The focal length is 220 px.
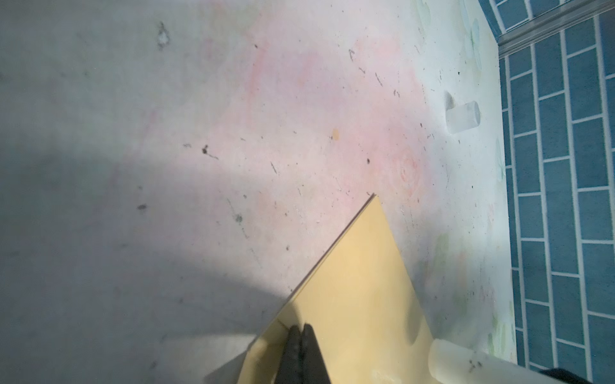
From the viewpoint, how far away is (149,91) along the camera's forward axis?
70 millimetres

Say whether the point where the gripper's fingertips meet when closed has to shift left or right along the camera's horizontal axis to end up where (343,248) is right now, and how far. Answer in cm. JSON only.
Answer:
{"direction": "right", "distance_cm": 2.6}

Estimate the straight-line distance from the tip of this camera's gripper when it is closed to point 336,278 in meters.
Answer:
0.035

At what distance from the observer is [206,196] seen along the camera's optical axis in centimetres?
7.9

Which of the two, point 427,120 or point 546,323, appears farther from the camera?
point 546,323

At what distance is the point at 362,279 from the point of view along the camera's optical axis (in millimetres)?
130

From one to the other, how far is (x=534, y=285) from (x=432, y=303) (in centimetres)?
47.8

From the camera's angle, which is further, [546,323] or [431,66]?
[546,323]

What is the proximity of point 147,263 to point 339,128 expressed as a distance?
110 mm

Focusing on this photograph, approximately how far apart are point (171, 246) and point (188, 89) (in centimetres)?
5.2

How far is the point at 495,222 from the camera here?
1.219 ft

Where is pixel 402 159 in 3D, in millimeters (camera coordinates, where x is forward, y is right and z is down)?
(172, 83, -38)

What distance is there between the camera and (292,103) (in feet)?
0.347

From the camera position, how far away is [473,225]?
0.288 metres

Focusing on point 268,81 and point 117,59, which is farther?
point 268,81

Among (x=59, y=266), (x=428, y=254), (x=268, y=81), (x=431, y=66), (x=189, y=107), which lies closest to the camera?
(x=59, y=266)

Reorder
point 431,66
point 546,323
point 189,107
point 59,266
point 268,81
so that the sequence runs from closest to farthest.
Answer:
point 59,266 → point 189,107 → point 268,81 → point 431,66 → point 546,323

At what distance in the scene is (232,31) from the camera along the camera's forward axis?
0.088 m

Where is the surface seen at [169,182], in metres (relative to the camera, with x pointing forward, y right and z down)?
(0.072, -0.043, -0.009)

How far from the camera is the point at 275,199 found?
0.317ft

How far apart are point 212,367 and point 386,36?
0.223 m

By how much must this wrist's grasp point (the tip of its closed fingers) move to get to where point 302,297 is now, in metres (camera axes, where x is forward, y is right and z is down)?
(0.008, 0.002, -0.012)

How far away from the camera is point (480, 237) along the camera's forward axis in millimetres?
305

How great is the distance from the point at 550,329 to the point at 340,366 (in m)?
0.620

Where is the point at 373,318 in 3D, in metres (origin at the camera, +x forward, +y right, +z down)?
(0.134, 0.046, 0.063)

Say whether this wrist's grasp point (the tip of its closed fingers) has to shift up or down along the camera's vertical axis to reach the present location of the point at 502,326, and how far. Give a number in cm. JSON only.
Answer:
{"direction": "down", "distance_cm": 13.7}

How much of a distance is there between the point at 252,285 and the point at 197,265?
0.077 feet
